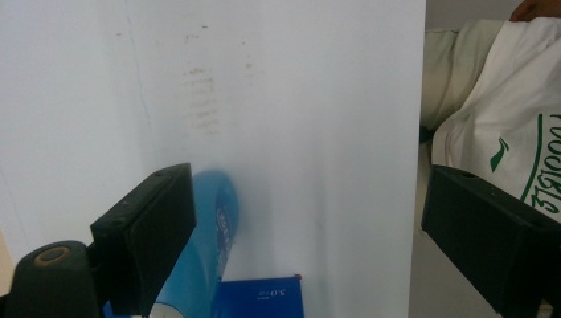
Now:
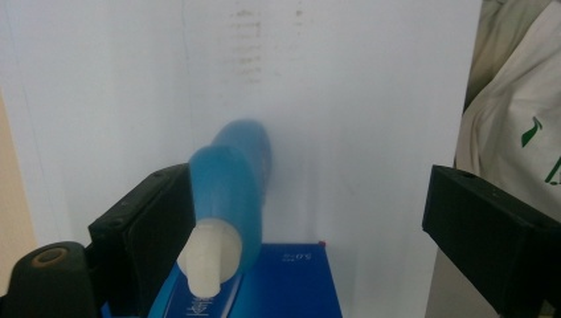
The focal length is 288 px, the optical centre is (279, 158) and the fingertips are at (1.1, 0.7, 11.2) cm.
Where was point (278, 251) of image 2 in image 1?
[252, 289]
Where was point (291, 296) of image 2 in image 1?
out of view
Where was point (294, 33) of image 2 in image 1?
[246, 84]
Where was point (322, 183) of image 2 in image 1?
[289, 222]
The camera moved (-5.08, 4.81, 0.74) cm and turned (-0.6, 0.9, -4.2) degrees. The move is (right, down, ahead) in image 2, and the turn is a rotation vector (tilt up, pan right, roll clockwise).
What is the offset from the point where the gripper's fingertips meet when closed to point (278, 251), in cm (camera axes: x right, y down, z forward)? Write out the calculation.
Same point in image 1: (252, 289)
Lens distortion: small
Corrected for the turn = (252, 289) rotated by (0.6, -0.9, 4.2) degrees = (238, 283)
Shift in x = 238 − 278 = -40 px
Pixels from centre = 238 − 279 = -41 px
Depth = (focal length × move right − pixels from centre × move ahead) / shift = (288 × (-5.08) − (-41) × 0.74) / (-40) = (-1463.04 − (-30.34)) / (-40) = -1432.7 / (-40) = 35.8 cm
Right of the camera = (x − centre x) × depth / focal length = (278 − 279) × 35.8 / 288 = -0.1 cm
Down from the camera = (y − centre y) × depth / focal length = (251 − 158) × 35.8 / 288 = 11.6 cm
From the fingertips = (right, down, depth) − fingertips = (-0.1, 11.6, 35.8) − (1.1, 0.7, 11.2) = (-1.2, 10.9, 24.6) cm
Between the fingers? no
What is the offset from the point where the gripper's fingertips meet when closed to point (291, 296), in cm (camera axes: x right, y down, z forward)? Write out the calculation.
Same point in image 1: out of view, so can't triangulate
Depth ≈ 28.4 cm
Right of the camera = (x − centre x) × depth / focal length = (291 − 279) × 28.4 / 288 = 1.2 cm
Down from the camera = (y − centre y) × depth / focal length = (296 − 158) × 28.4 / 288 = 13.6 cm
From the fingertips = (right, down, depth) − fingertips = (1.2, 13.6, 28.4) − (1.1, 0.7, 11.2) = (0.1, 12.9, 17.2) cm
Between the fingers? no
